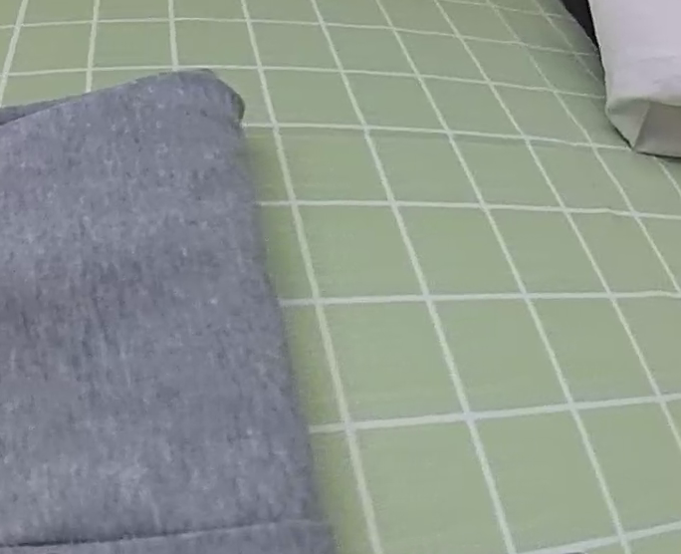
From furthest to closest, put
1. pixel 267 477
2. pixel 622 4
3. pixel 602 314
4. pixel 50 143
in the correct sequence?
pixel 622 4 → pixel 602 314 → pixel 50 143 → pixel 267 477

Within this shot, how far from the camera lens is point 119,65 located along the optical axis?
314mm

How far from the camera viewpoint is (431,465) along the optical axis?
205 mm

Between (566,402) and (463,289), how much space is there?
0.053 m

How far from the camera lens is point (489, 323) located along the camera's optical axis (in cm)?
24.7

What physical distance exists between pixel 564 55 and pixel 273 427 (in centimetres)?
31.8

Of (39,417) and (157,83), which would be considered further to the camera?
(157,83)

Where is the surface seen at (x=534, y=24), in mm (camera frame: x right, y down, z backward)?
(117, -156, -426)

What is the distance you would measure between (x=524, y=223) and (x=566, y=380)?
7.5cm

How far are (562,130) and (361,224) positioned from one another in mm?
136

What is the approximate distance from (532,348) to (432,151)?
0.103m

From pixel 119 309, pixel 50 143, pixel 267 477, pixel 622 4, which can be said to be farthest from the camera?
pixel 622 4

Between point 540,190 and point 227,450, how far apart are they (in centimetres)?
19.0

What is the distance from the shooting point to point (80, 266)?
0.194m

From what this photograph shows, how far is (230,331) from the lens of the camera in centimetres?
19.2

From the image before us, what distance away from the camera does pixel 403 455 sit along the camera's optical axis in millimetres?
205

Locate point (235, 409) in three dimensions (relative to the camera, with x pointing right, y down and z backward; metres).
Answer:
(-0.026, 0.032, -0.180)

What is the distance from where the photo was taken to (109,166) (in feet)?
0.734

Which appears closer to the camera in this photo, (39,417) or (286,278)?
(39,417)

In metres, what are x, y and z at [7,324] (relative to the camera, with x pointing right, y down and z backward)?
(-0.088, 0.011, -0.182)

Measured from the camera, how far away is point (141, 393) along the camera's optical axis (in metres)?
0.181

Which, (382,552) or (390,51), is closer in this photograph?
(382,552)

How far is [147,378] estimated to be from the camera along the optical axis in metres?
0.183
